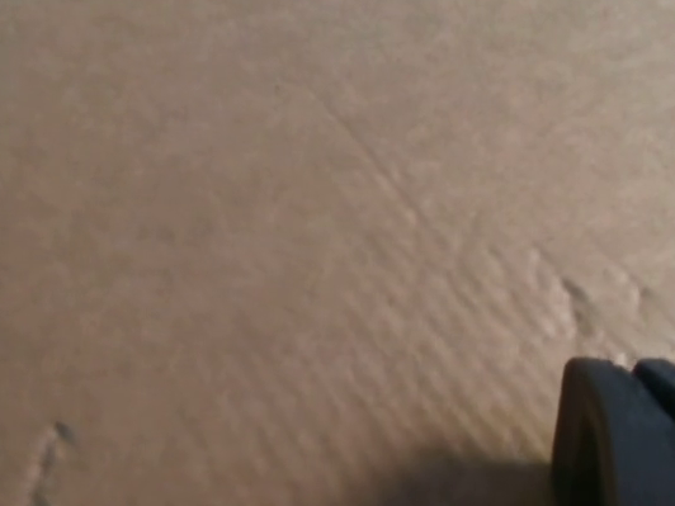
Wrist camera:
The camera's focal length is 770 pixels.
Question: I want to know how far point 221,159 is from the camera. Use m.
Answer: Looks like 0.159 m.

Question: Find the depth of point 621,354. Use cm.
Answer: Around 14.2 cm.

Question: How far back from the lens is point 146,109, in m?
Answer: That's 0.165 m.

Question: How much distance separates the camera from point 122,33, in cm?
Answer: About 17.7 cm.

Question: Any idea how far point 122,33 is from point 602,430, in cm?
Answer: Estimated: 13.7 cm.

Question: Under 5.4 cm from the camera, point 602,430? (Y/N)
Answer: N

